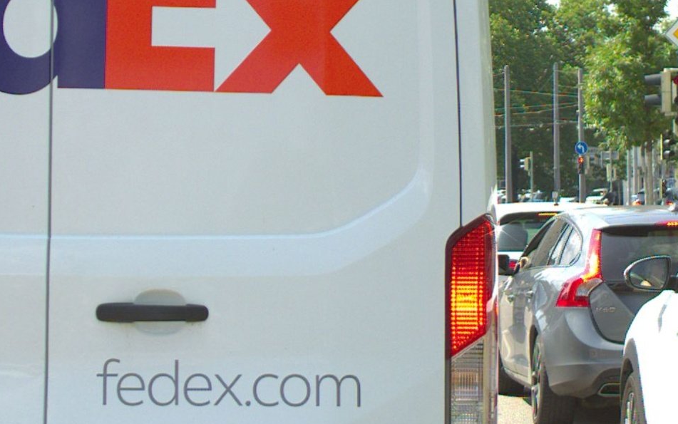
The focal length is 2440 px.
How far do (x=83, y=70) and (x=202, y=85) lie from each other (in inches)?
10.0

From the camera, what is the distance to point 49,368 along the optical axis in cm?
515

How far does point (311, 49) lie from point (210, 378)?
0.72m

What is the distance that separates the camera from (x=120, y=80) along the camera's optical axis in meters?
5.20

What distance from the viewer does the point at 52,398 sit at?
5.13 metres

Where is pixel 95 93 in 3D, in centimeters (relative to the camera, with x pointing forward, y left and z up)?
(517, 52, 25)

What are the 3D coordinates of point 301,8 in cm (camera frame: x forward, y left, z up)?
(526, 8, 43)

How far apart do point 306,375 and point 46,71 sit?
2.81 ft

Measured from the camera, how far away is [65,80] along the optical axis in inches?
204

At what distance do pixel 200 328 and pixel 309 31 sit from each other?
2.20ft

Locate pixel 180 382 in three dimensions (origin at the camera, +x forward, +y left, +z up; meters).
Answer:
(5.12, 0.33, -0.36)

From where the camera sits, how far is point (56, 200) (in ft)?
16.9

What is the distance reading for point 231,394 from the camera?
515cm

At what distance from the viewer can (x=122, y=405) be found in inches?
203

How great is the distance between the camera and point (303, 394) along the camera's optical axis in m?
5.16

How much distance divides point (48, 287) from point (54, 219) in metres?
0.14

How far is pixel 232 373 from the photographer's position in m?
5.12

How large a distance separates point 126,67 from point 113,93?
0.06 m
